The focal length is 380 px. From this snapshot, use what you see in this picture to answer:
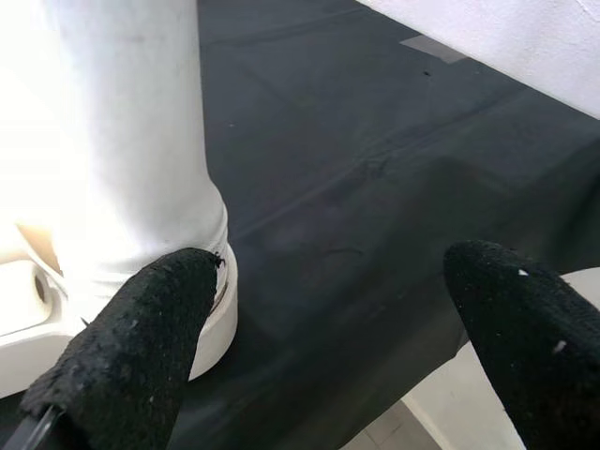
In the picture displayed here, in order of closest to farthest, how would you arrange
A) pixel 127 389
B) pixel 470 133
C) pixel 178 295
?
1. pixel 127 389
2. pixel 178 295
3. pixel 470 133

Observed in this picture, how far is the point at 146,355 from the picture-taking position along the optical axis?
0.214 feet

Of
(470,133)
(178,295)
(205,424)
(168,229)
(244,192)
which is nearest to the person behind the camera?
(178,295)

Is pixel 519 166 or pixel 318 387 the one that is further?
pixel 519 166

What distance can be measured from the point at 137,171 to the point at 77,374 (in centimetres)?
5.3

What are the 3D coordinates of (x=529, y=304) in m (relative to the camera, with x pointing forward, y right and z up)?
(0.071, 0.042, -0.015)

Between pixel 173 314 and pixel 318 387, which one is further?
pixel 318 387

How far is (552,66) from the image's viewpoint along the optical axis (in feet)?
1.422

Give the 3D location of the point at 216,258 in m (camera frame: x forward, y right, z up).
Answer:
(0.101, -0.023, -0.009)

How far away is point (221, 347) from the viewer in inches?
7.61

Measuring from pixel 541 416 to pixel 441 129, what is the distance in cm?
33.5

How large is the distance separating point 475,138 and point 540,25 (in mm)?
185

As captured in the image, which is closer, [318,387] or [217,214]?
[217,214]

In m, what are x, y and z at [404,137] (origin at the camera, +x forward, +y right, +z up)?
(0.350, 0.093, 0.080)

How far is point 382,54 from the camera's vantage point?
475 mm

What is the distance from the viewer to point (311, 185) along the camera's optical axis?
0.974 feet

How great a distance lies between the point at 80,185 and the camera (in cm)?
9.5

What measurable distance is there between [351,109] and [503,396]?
334mm

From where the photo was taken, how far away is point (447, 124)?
0.373 m

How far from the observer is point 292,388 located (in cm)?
20.4

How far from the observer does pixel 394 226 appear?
278 millimetres

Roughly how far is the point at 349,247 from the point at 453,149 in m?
0.159

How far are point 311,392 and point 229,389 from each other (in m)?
0.046
